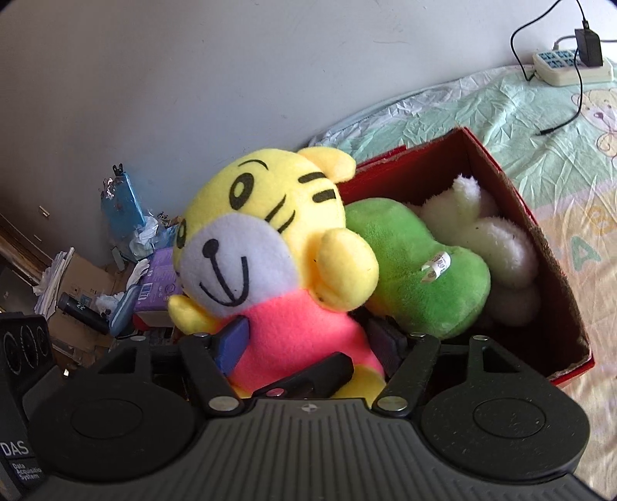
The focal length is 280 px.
The 3D distance between the spot at pixel [211, 213] and the spot at pixel [429, 207] comes to 14.6 centimetres.
As the crow flies, the spot at pixel [386, 205] to the spot at pixel [316, 12] is 45.0 centimetres.
The depth of the spot at pixel [223, 217] is 14.2 centimetres.
The spot at pixel [269, 487] and the spot at pixel [223, 217] sit about 12.6 centimetres from each other.
The spot at pixel [269, 487] sits 3.5 centimetres from the camera.
From the lens, the spot at pixel [211, 213] is about 14.6 centimetres away.
